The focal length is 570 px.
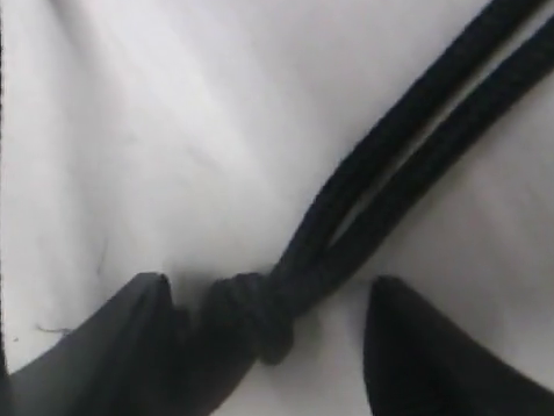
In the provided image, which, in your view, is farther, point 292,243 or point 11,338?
point 11,338

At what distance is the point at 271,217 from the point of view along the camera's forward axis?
0.427 ft

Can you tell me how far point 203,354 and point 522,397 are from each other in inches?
3.01

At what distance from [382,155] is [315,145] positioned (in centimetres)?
1.6

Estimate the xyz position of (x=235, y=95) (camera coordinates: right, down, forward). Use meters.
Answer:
(-0.009, -0.024, 0.124)

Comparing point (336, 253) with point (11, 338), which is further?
point (11, 338)

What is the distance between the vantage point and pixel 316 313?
0.133 meters

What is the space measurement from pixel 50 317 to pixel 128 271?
0.026m

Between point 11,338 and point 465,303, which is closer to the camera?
point 465,303

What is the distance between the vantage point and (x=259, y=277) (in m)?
0.130

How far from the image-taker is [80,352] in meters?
0.082

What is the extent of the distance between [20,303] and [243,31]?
0.293 feet

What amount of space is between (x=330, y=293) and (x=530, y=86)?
58mm

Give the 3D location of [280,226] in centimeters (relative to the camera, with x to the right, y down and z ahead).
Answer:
(0.1, 0.4, 13.0)

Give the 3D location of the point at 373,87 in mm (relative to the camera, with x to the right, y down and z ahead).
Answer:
(20, -25, 118)

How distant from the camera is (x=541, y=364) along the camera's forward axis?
0.129m

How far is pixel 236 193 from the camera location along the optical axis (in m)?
0.130

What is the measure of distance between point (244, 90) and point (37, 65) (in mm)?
48

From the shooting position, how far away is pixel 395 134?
113 mm

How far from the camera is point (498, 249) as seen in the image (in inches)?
4.84

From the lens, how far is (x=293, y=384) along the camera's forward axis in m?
0.141
